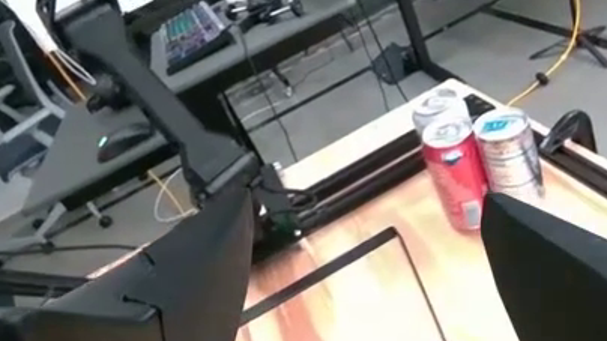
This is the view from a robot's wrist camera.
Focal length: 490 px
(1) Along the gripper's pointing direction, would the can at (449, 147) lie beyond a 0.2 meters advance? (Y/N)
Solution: Y
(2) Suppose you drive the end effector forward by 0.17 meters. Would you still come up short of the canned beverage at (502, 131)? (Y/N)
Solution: Y
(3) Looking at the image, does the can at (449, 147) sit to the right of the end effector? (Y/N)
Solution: Y
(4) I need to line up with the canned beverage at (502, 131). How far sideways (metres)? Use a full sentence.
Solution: The sideways correction needed to align the end effector with the canned beverage at (502, 131) is 0.149 meters right.
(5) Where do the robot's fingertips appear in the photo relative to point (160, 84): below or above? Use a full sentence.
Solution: In the photo, the robot's fingertips are below point (160, 84).
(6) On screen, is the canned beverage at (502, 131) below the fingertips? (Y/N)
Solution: N.
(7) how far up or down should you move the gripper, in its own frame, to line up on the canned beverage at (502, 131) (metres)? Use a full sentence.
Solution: The gripper's vertical error to the canned beverage at (502, 131), expressed in its own frame, is 0.112 meters down.
